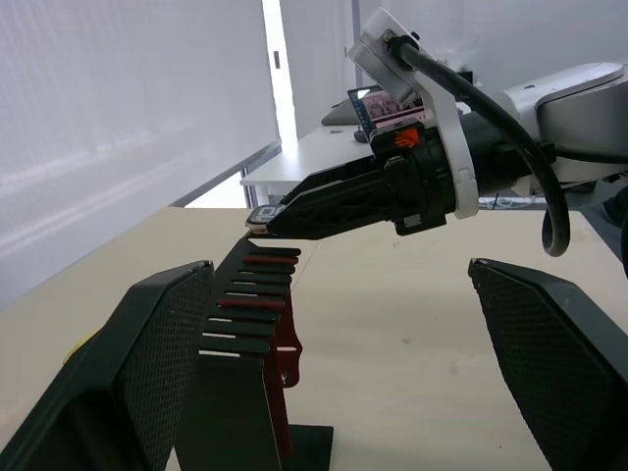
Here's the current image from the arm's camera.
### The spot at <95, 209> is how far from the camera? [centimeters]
Roughly 80.2 cm.

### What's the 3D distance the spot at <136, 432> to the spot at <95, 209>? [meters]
Approximately 0.855 m.

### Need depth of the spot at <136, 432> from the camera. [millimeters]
Approximately 61 mm.

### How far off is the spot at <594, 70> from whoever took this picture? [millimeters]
194 mm or so.

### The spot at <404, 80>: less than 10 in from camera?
yes

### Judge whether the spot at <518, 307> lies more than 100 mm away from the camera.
no

